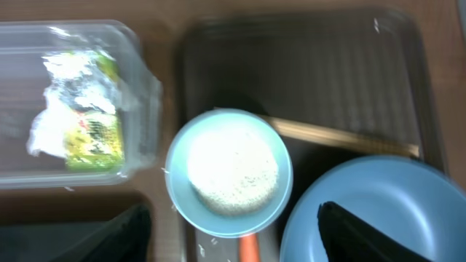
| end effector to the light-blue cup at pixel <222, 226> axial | 4 inches. |
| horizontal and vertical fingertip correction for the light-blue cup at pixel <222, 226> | 0 inches left / 5 inches down. |
